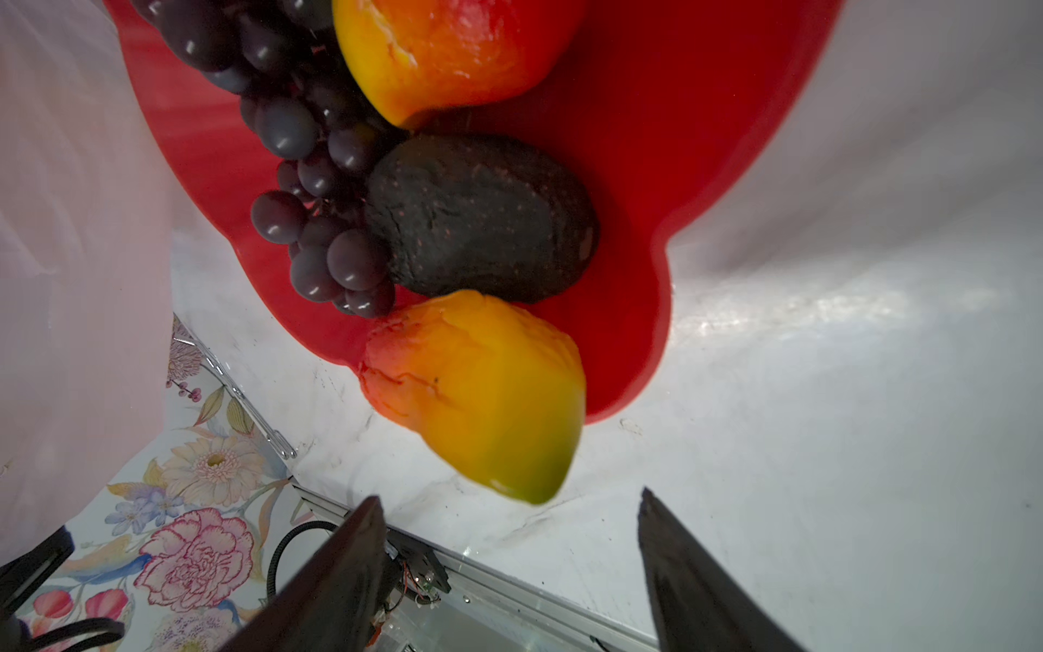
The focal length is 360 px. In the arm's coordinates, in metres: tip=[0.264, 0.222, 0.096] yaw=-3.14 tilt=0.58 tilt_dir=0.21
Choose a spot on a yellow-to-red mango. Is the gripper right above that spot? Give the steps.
Yellow-to-red mango: at (472, 372)
Going straight down, the gripper lands at: (610, 338)
Error right in the image ≈ -0.009 m
Error up in the image ≈ 0.040 m, after correcting for the viewing angle (in raw pixels, the point is below the landing spot)
Image right, in the arm's axes = (cos(yaw), sin(yaw)) = (cos(-3.14), sin(-3.14)) = (-1.000, -0.002)
Image up, in the arm's axes = (-sin(yaw), cos(yaw)) = (0.002, -1.000)
Move = error right × image right + error up × image up = -0.009 × (-1.000, -0.002) + 0.040 × (0.002, -1.000) = (0.009, -0.040) m
Goal = tip + move = (0.264, 0.222) + (0.009, -0.040) = (0.273, 0.182) m
Distance to move = √(0.009² + (-0.040)²) = 0.041 m
Lined up (within 0.02 m)? 0.041 ≥ 0.02, so no
